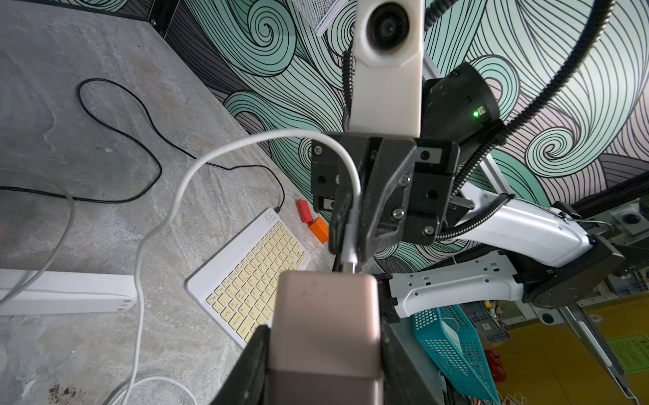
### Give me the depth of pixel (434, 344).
66.9cm.

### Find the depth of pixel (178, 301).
30.3cm.

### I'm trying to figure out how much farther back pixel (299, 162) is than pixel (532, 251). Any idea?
38.4cm.

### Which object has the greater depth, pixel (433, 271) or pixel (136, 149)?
Pixel (433, 271).

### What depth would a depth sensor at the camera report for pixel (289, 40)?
55.5cm.

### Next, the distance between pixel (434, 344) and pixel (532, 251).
48.9cm.

